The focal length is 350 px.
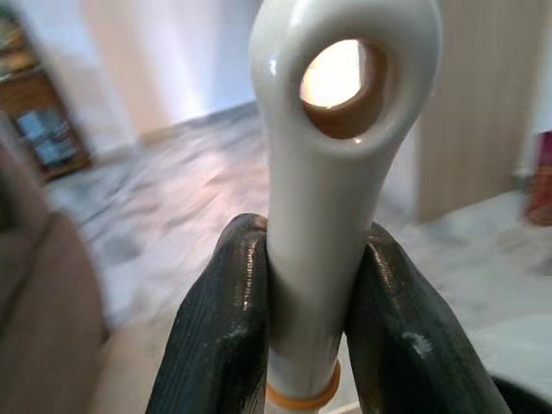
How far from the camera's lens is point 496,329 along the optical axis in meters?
0.866

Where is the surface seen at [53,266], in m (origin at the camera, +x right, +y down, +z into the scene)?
(-0.545, 0.146, 0.833)

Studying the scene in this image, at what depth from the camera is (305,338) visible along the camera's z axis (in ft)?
0.265

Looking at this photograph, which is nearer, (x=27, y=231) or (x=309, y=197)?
(x=309, y=197)

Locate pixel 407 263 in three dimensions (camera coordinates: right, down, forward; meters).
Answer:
(0.025, 0.012, 0.071)

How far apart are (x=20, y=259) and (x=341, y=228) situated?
0.940m

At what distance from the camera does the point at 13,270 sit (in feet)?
2.510

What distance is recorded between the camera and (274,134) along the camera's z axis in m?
0.061

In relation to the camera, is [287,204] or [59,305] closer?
[287,204]

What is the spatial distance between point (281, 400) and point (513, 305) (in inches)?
41.07

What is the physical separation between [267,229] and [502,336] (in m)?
0.993

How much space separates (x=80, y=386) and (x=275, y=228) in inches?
39.29

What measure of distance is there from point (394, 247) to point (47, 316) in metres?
0.938

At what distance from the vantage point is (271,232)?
0.070 m

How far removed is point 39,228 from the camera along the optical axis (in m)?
0.857

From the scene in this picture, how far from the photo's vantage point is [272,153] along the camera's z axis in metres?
0.064

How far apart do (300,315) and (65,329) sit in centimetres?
94.5

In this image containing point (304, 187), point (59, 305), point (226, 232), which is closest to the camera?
point (304, 187)

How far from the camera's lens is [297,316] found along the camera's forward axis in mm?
77

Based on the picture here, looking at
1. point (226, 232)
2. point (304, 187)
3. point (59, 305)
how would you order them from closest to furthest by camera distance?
1. point (304, 187)
2. point (226, 232)
3. point (59, 305)

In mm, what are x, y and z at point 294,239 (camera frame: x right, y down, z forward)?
(2, 6, 66)

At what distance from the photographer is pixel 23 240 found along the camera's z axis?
806mm
